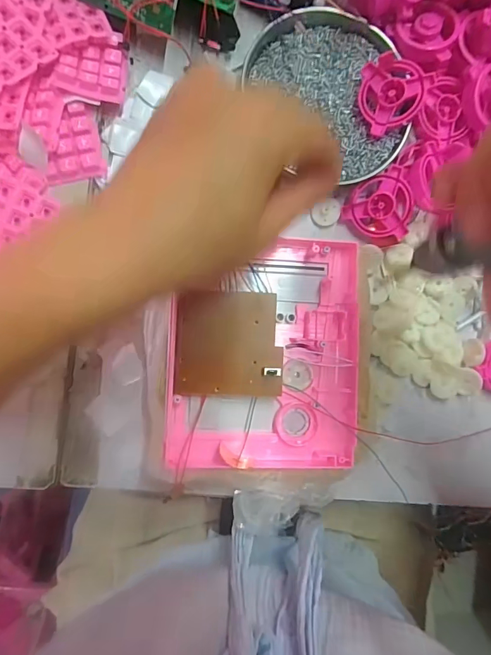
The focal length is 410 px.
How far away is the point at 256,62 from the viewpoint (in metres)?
0.324

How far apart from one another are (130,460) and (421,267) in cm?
27.8

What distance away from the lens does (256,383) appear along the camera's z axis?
0.939ft

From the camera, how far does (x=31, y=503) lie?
28.57 inches

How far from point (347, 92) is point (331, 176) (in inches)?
6.85

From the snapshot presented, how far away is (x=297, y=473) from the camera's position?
0.291 m

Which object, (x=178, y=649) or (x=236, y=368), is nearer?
(x=178, y=649)

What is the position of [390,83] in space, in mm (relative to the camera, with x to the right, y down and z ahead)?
(111, -187, 313)

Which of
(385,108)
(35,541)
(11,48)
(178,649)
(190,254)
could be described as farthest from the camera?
(35,541)

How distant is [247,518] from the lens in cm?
29.5

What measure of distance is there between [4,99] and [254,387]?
0.258 meters

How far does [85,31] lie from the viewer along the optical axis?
29.2cm

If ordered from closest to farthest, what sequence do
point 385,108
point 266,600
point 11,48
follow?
point 266,600 < point 11,48 < point 385,108

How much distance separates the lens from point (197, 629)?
213 mm

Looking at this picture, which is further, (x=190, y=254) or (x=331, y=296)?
(x=331, y=296)

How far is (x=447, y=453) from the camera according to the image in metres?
0.345

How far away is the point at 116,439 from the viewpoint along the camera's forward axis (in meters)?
0.310

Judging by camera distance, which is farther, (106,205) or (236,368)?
(236,368)

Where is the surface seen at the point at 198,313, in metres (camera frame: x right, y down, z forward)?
(-0.032, -0.009, 0.284)

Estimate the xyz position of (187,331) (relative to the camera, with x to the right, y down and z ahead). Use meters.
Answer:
(-0.040, 0.003, 0.283)

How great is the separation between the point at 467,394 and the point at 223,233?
27.7 centimetres

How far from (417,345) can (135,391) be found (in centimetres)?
23.3

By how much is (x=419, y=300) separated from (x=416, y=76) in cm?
17.1
